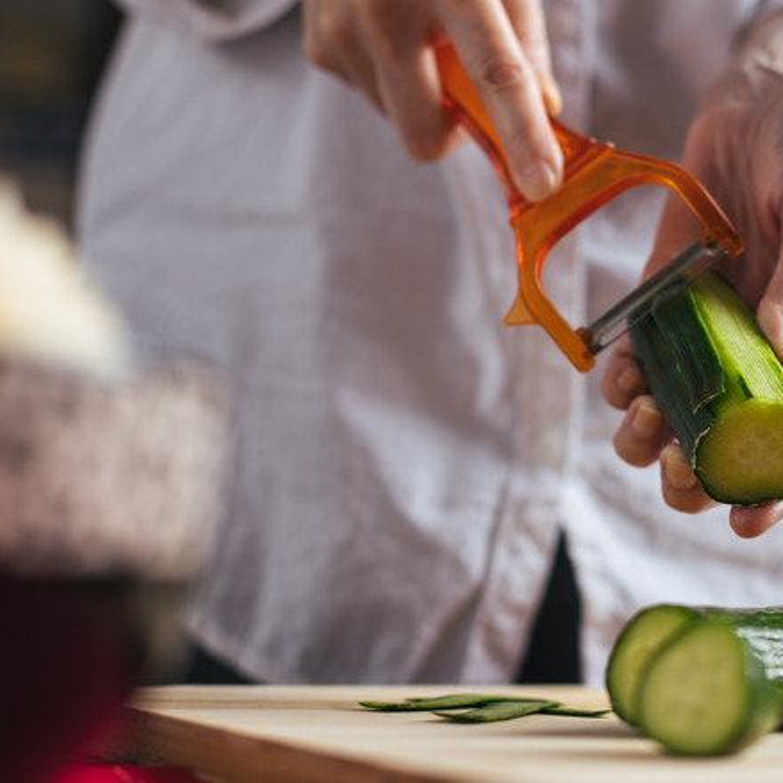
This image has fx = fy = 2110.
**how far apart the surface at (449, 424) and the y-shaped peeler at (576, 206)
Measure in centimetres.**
~17.5 centimetres.

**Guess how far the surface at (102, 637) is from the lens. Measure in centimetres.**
~50.2 centimetres.

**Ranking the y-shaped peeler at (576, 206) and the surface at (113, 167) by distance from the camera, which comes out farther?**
The surface at (113, 167).

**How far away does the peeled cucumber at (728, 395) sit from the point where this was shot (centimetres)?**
~72.7 centimetres.

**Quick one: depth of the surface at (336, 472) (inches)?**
~36.6 inches.

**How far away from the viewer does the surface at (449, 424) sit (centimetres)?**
~93.3 centimetres.

